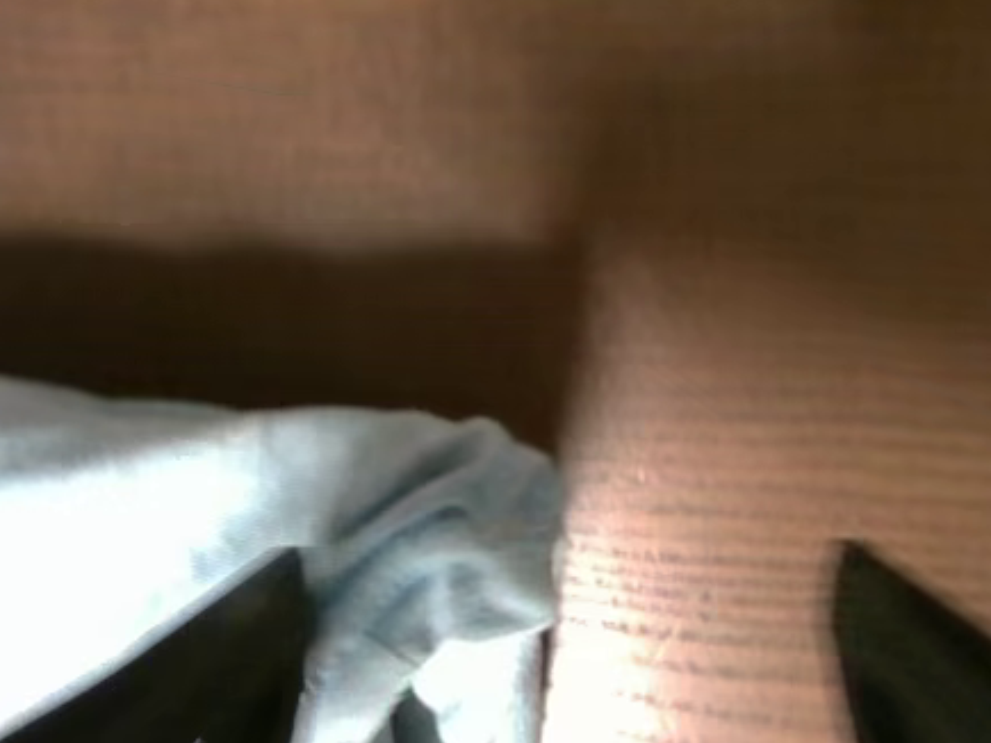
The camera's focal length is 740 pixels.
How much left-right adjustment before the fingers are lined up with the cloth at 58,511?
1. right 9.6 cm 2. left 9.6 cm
2. left 9.6 cm

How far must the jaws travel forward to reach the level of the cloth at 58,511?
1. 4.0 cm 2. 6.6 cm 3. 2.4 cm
1. 4.0 cm

